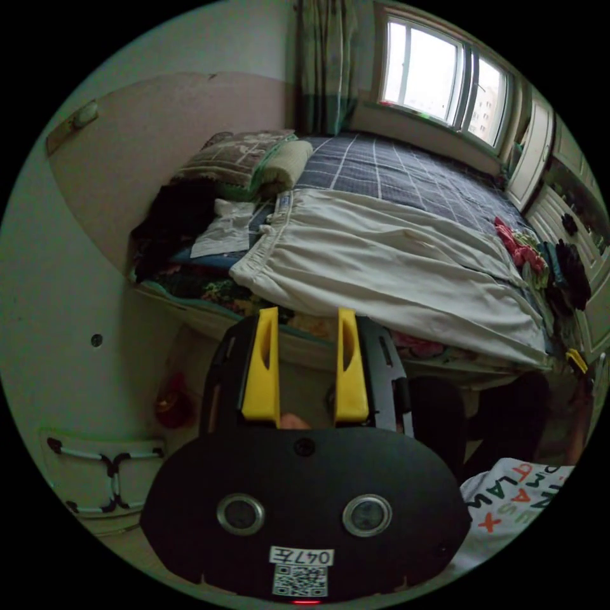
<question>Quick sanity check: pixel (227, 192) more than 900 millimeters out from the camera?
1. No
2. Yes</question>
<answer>1</answer>
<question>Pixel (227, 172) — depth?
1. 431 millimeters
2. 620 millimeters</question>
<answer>1</answer>
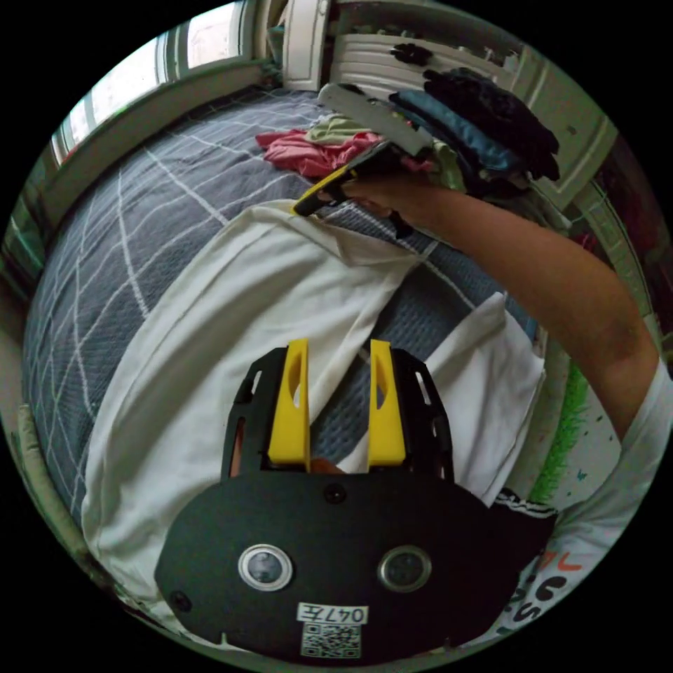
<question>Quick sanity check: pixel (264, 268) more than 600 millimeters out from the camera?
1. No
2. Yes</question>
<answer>1</answer>
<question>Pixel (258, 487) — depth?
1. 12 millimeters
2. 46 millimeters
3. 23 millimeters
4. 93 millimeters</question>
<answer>2</answer>
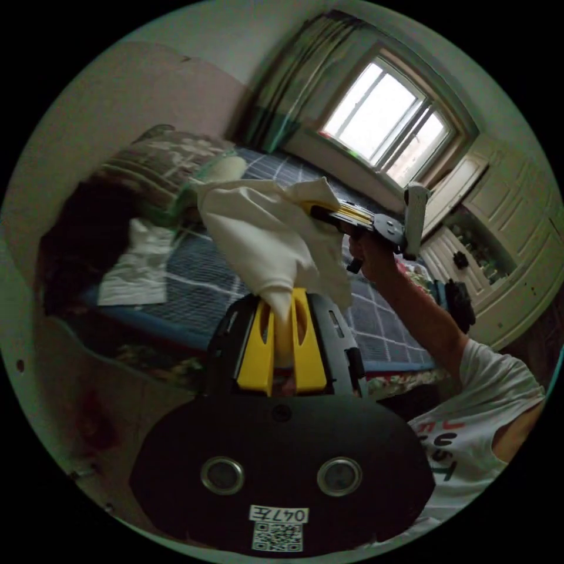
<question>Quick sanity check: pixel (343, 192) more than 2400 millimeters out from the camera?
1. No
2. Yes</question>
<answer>1</answer>
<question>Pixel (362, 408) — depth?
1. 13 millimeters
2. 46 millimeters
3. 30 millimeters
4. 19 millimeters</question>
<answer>2</answer>
